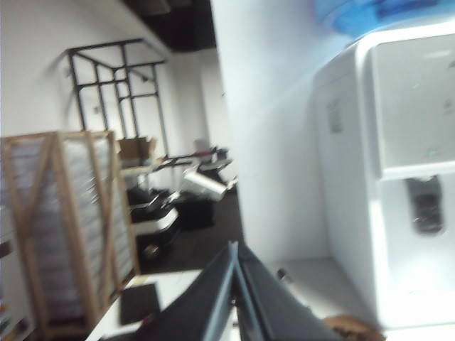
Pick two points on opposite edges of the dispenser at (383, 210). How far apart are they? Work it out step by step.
Real size ≈ 36.5 cm
Opposite edges: (383, 31), (383, 326)
Size in pixels = 326 - 31 = 295 px
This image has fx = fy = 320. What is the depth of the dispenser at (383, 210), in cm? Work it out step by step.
Depth = focal length · real size / size in pixels = 320 · 36.5 / 295 = 39.6 cm
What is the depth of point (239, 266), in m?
0.09
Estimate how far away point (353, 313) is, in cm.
48.4
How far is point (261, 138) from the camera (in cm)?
62.7
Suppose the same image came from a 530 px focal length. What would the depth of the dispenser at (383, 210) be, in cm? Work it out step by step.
Depth = focal length · real size / size in pixels = 530 · 36.5 / 295 = 65.6 cm
